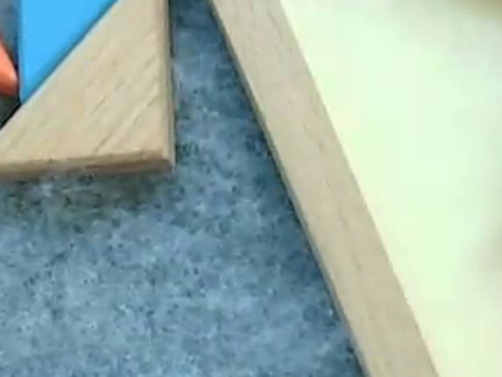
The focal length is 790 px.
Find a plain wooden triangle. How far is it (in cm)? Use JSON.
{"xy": [100, 114], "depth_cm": 12.7}
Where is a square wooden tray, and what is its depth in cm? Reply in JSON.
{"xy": [413, 79], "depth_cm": 12.9}
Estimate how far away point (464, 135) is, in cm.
12.8
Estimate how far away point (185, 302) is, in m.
0.133
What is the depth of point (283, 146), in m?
0.125
